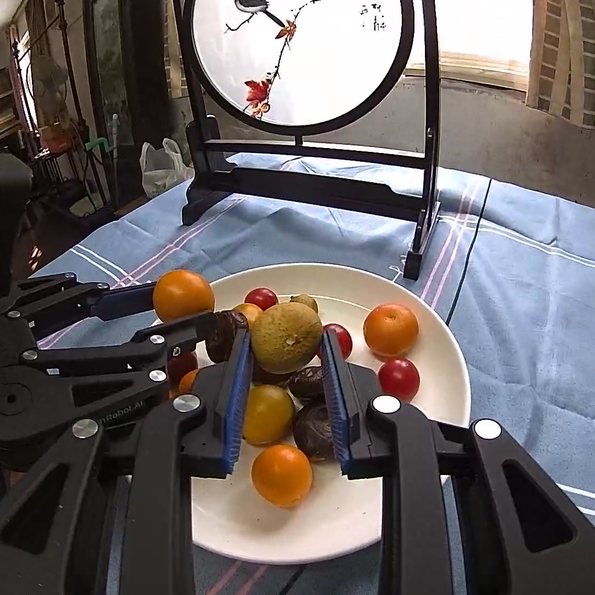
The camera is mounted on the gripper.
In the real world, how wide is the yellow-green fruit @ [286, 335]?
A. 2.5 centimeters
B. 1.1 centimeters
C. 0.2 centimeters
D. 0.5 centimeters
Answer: A
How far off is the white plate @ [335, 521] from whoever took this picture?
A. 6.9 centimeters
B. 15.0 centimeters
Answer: B
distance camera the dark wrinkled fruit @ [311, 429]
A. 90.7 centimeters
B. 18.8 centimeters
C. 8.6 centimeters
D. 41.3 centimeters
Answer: B
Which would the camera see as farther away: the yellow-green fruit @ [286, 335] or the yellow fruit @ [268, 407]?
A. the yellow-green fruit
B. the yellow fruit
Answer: B
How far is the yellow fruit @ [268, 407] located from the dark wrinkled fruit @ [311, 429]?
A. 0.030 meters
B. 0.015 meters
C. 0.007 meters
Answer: A
